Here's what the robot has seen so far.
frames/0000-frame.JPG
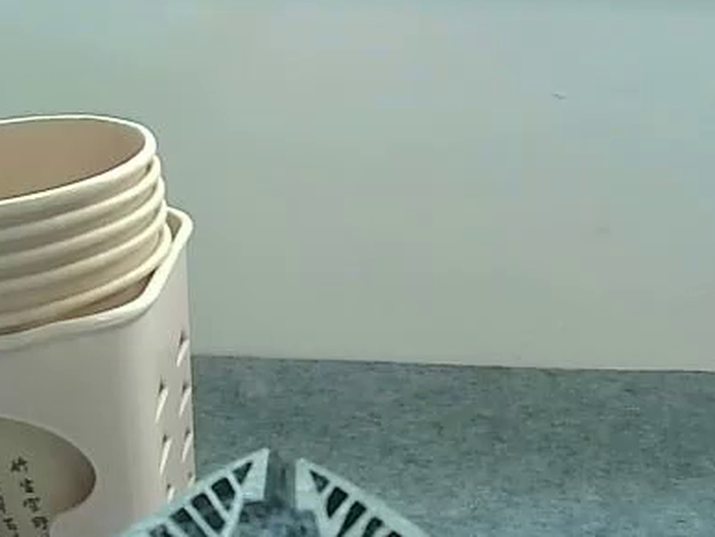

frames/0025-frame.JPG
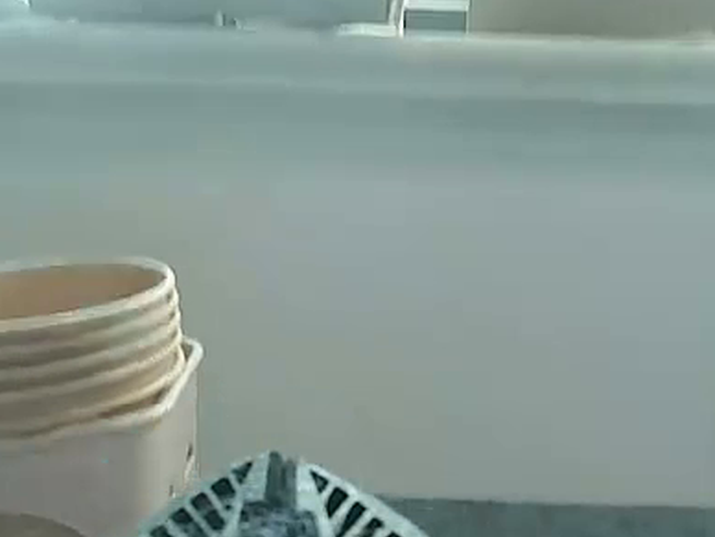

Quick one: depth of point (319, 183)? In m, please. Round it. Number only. 0.45
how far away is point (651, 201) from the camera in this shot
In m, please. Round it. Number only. 0.45
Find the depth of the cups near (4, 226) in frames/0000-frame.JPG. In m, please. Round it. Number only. 0.17
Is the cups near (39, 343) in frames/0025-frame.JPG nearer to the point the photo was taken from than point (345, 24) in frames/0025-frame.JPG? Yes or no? yes
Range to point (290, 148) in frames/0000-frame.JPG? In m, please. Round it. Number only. 0.44
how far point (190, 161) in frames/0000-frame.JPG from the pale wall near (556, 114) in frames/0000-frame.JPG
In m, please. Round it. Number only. 0.19
